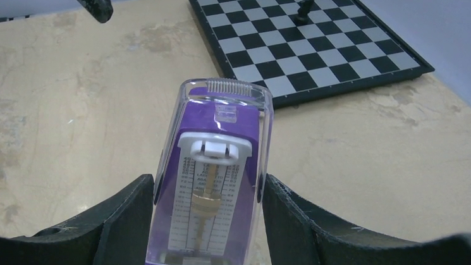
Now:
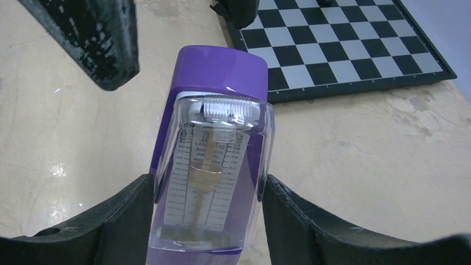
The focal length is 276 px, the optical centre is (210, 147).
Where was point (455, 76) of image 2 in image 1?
[433, 69]
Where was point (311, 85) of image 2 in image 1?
[293, 91]
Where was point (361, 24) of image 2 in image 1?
[336, 35]
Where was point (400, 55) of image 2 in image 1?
[376, 57]
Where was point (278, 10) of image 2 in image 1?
[258, 33]
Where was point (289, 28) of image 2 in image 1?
[269, 47]
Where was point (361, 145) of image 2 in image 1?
[348, 140]
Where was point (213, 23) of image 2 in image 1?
[202, 52]
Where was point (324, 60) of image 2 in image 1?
[304, 69]
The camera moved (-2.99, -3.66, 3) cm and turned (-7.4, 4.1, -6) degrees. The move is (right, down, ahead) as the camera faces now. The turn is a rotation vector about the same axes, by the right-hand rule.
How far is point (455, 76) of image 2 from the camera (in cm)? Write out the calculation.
Match in image 1: (433, 69)
Lens distortion: small
Corrected for the turn = (433, 69) rotated by (7.4, -4.1, 6) degrees = (418, 57)
Parallax in x = 418 - 455 = -37 px
Pixels from centre = 418 - 210 = 208 px
Depth = (focal length · move right - pixels from centre · move ahead) / parallax = (276 · (-2.99) - 208 · 3) / (-37) = (-825.24 - 624) / (-37) = -1449.24 / (-37) = 39.2 cm
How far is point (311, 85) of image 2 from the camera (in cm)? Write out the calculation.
Match in image 1: (293, 91)
Lens distortion: small
Corrected for the turn = (293, 91) rotated by (7.4, -4.1, 6) degrees = (282, 62)
Parallax in x = 282 - 311 = -29 px
Pixels from centre = 282 - 210 = 72 px
Depth = (focal length · move right - pixels from centre · move ahead) / parallax = (276 · (-2.99) - 72 · 3) / (-29) = (-825.24 - 216) / (-29) = -1041.24 / (-29) = 35.9 cm
